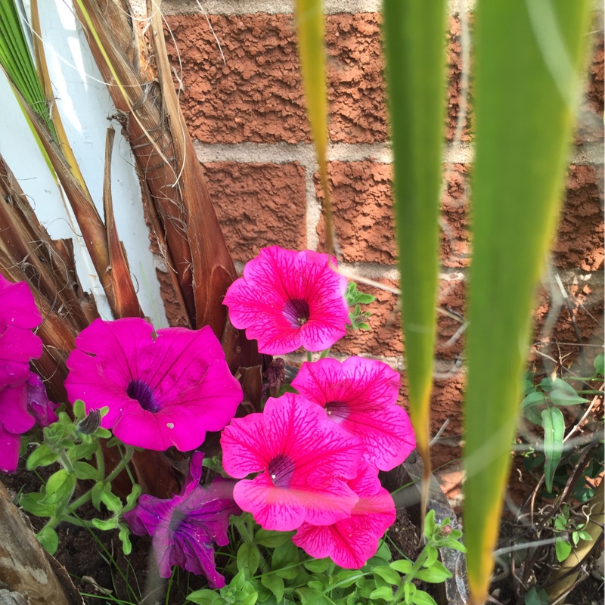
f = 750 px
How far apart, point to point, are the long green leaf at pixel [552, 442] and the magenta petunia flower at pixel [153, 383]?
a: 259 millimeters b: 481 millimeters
a
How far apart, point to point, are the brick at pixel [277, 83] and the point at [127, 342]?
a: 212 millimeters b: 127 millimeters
a
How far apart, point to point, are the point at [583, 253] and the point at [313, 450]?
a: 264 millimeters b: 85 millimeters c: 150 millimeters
a
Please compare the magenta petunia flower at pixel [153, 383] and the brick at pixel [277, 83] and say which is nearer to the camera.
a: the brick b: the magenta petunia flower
b
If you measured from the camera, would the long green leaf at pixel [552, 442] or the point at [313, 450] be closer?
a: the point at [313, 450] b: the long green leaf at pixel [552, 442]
a
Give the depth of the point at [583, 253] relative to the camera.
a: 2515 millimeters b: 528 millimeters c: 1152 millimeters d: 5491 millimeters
b
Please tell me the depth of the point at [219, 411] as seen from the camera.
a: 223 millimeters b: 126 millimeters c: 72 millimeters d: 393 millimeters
d
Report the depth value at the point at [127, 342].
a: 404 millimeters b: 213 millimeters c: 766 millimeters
a
